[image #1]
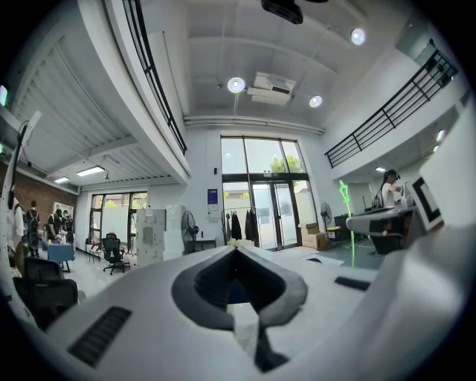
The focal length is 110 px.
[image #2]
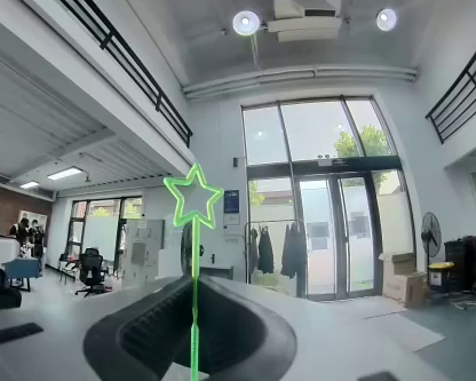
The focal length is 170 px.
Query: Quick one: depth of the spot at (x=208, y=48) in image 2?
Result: ~12.1 feet
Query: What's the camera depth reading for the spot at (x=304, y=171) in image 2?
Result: ~11.7 feet
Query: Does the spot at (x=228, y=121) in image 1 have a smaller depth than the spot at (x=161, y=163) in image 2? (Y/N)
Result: N
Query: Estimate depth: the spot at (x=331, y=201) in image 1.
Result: ~12.5 feet
